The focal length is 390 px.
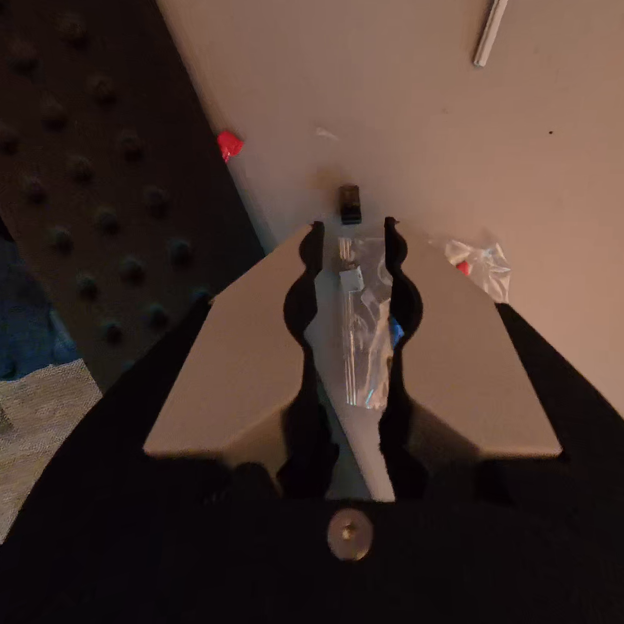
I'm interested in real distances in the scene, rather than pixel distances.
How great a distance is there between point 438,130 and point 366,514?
5.63 inches

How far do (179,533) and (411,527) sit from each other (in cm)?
2.9

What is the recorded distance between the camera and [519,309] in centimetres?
16.7

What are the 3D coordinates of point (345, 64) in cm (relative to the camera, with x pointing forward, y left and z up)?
(14.4, -1.4, 9.9)

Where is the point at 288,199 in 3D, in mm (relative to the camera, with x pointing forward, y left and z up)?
(169, 9, 50)

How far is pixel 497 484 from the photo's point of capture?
0.062m

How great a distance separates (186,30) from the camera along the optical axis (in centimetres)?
15.1

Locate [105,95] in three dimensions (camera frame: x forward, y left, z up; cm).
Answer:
(14.7, 7.6, 8.2)

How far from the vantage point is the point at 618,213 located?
14.5cm

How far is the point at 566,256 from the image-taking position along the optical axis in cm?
15.5

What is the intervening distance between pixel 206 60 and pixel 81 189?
0.072 metres

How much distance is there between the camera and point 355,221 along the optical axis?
16.1cm

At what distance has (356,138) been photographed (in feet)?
0.504

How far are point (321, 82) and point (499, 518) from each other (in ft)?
0.509

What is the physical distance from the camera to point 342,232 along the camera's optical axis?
17.0 cm

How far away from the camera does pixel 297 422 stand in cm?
7.5
